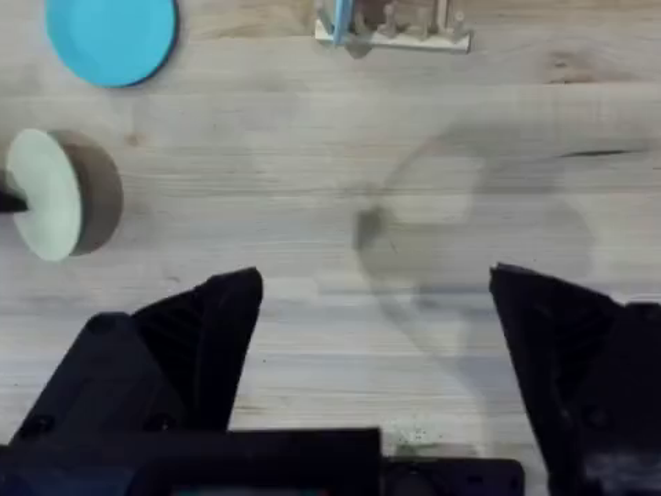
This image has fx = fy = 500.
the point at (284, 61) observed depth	436 millimetres
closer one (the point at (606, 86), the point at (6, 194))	The point at (606, 86)
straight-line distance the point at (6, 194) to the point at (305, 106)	273 millimetres
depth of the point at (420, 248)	440 millimetres
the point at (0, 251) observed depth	502 millimetres
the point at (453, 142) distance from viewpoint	423 millimetres
